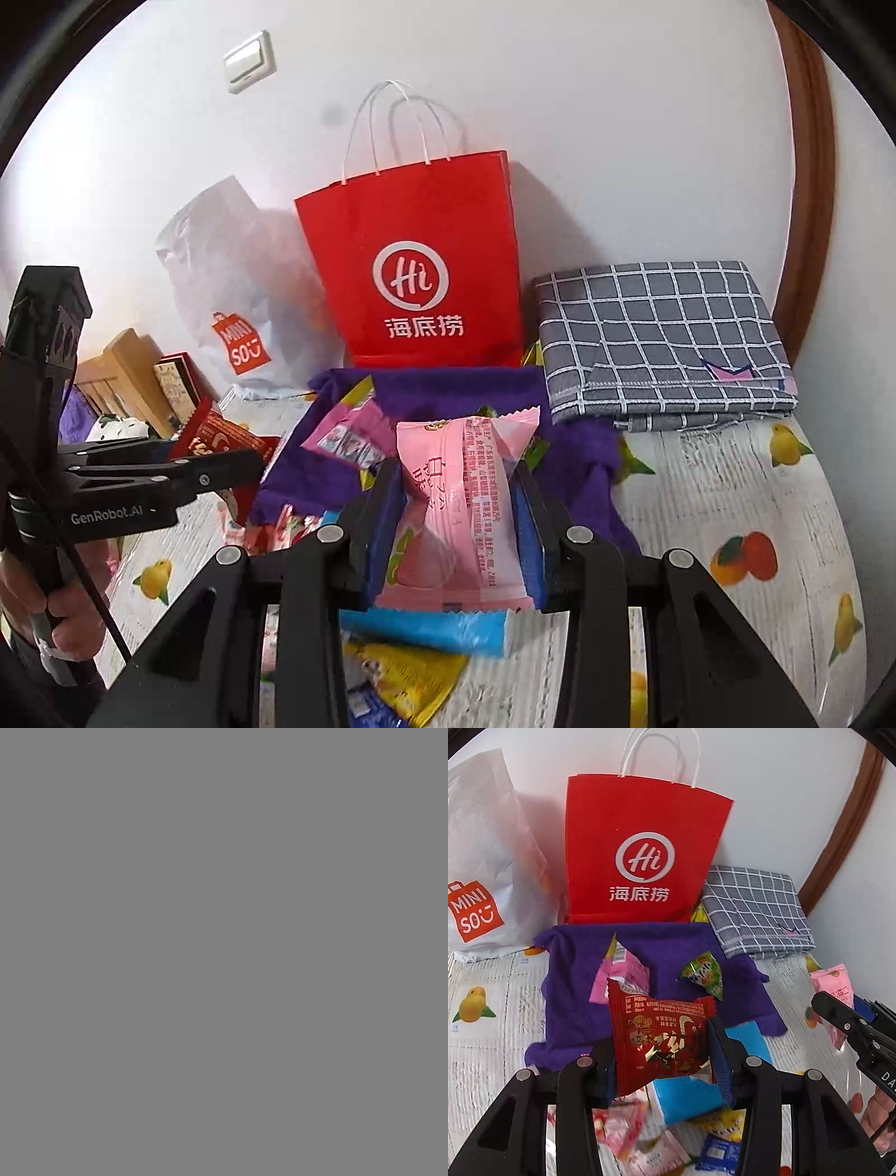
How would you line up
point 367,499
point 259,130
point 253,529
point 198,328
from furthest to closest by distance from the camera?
1. point 198,328
2. point 259,130
3. point 253,529
4. point 367,499

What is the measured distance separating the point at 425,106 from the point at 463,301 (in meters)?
0.26

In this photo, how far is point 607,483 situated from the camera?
26.4 cm

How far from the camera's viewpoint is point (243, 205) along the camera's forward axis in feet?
1.10

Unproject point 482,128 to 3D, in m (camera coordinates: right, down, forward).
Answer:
(0.033, -0.308, 0.337)

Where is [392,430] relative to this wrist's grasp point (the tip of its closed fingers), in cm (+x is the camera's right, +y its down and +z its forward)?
(-6.2, 1.1, 20.3)

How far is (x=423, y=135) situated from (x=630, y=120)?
26.1 cm

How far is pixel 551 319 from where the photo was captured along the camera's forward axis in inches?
15.62

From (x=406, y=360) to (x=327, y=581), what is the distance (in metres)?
0.38

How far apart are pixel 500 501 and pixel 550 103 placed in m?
0.43

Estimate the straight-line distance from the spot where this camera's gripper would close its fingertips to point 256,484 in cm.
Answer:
11.4

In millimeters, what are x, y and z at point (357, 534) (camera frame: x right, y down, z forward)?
(-25, 39, 79)

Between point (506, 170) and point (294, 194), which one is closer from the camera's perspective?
point (506, 170)

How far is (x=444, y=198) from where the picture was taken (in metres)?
0.30

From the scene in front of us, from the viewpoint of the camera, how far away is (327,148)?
1.203ft

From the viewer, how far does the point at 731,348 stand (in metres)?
0.33

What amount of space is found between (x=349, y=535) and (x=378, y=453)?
24.5 centimetres

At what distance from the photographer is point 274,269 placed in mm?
382

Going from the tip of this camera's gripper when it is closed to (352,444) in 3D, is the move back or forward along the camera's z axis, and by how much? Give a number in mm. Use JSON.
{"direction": "forward", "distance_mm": 181}

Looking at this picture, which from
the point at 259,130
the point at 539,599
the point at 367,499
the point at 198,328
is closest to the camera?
the point at 539,599

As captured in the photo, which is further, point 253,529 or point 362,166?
point 362,166

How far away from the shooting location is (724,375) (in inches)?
12.10

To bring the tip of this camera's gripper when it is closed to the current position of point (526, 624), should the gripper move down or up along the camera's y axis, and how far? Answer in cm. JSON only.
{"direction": "down", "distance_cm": 14.9}

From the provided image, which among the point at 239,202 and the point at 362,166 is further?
the point at 362,166

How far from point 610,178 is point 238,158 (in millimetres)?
541

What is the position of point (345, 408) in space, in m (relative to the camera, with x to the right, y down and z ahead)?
(-0.110, 0.027, 0.333)

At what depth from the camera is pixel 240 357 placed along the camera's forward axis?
1.426 ft
